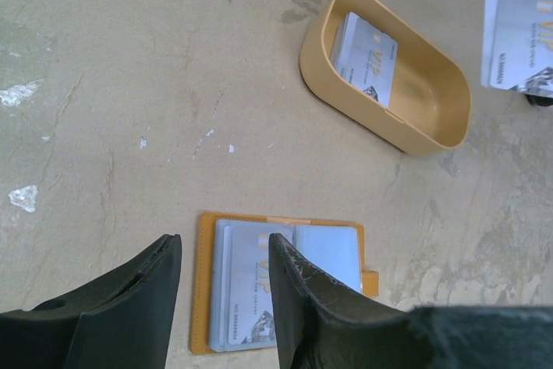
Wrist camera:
What's the approach-axis offset to the yellow tray at (430,92) from the fingertips?
(A) 25.1cm
(B) 54.2cm
=> (A)
teleop check: sideways distance from claw to the yellow tray at (430,92)?
(A) right: 22.3cm
(B) left: 22.3cm
=> (A)
